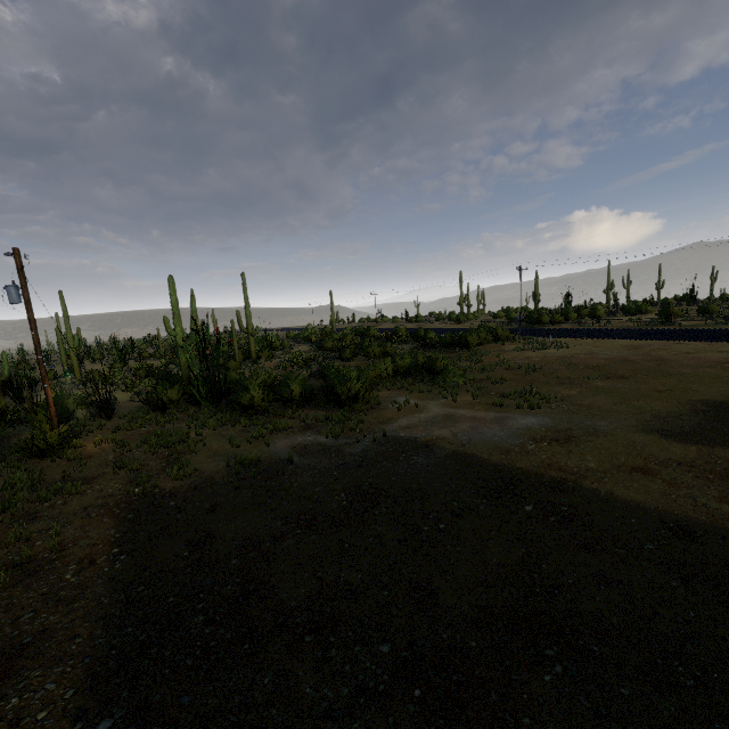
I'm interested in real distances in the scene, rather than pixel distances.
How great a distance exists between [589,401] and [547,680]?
43.8 feet

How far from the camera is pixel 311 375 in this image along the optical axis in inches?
1107

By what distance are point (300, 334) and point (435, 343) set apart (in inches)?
1633

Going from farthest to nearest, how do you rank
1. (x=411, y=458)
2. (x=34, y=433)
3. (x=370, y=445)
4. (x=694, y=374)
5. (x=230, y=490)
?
(x=694, y=374) → (x=34, y=433) → (x=370, y=445) → (x=411, y=458) → (x=230, y=490)

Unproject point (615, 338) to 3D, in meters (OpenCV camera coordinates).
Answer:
(20.64, -2.11, 29.95)

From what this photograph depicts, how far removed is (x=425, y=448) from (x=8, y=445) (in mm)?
16322

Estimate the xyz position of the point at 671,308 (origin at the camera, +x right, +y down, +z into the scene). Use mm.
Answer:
(34240, -6289, 40656)

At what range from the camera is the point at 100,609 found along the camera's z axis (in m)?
6.18

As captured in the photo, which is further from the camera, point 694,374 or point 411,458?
point 694,374

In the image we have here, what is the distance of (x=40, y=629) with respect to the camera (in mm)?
5969

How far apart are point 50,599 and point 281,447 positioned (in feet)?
24.6

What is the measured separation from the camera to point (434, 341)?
3678 cm

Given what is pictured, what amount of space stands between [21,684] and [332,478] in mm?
6680

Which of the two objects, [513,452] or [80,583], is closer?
[80,583]

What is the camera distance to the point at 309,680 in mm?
4547

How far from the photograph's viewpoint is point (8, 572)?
7.05 meters

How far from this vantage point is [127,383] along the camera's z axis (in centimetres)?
2978

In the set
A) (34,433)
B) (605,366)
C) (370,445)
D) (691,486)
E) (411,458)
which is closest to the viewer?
(691,486)

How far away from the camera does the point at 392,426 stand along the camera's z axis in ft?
48.4

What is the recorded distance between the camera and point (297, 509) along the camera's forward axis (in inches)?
347

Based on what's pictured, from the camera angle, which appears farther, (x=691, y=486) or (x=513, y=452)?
(x=513, y=452)

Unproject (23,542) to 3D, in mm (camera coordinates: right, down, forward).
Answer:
(-8124, 4245, 8680)

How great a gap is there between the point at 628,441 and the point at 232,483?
11.8 metres
